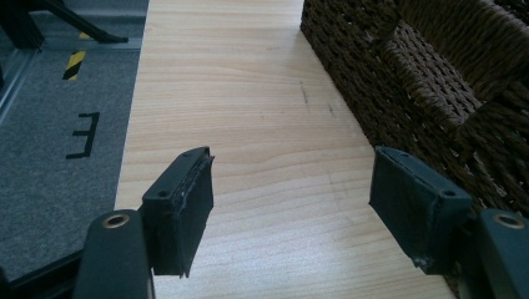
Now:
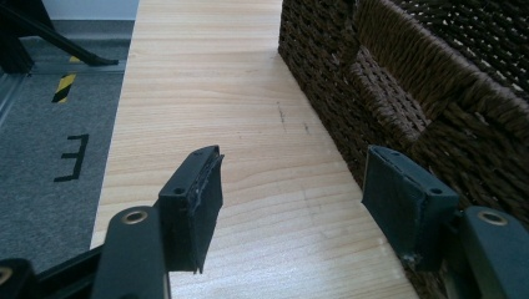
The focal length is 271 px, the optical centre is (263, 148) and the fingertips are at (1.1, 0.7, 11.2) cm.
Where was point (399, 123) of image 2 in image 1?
[442, 106]
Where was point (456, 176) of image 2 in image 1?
[509, 163]
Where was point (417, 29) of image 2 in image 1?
out of view
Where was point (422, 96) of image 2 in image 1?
[476, 75]
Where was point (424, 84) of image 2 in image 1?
[481, 61]
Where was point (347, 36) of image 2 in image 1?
[385, 10]
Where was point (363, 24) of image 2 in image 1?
out of view
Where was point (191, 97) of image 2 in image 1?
[211, 74]
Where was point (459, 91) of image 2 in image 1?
[526, 68]
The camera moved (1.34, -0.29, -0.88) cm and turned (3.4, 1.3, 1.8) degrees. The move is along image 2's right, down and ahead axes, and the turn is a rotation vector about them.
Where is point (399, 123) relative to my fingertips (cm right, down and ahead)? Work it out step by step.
Match in image 1: (442, 106)
Lens distortion: small
Without the rotation = (442, 106) rotated by (-3.4, -1.3, -1.8) degrees = (431, 117)
Disparity in x = 431 - 399 = 32 px
Pixels from centre = 431 - 263 = 168 px
Depth = (focal length * move right - pixels from centre * move ahead) / disparity = (271 * 1.34 - 168 * (-0.88)) / 32 = (363.14 - (-147.84)) / 32 = 510.98 / 32 = 16.0 cm
Right of the camera = (x - centre x) * depth / focal length = (399 - 263) * 16.0 / 271 = 8.0 cm
Down from the camera = (y - centre y) * depth / focal length = (123 - 148) * 16.0 / 271 = -1.5 cm
Offset = (right, down, depth) - fingertips = (8.0, -1.5, 16.0) - (1.1, 0.7, 11.2) = (6.9, -2.2, 4.8) cm
Between the fingers? no
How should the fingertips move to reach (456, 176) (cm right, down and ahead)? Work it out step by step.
Match in image 1: (509, 163)
Lens distortion: small
Without the rotation = (509, 163) rotated by (-3.4, -1.3, -1.8) degrees = (500, 171)
Disparity in x = 500 - 456 = 44 px
Pixels from centre = 500 - 263 = 237 px
Depth = (focal length * move right - pixels from centre * move ahead) / disparity = (271 * 1.34 - 237 * (-0.88)) / 44 = (363.14 - (-208.56)) / 44 = 571.7 / 44 = 13.0 cm
Right of the camera = (x - centre x) * depth / focal length = (456 - 263) * 13.0 / 271 = 9.3 cm
Down from the camera = (y - centre y) * depth / focal length = (176 - 148) * 13.0 / 271 = 1.3 cm
Offset = (right, down, depth) - fingertips = (9.3, 1.3, 13.0) - (1.1, 0.7, 11.2) = (8.2, 0.6, 1.8) cm
Between the fingers? no
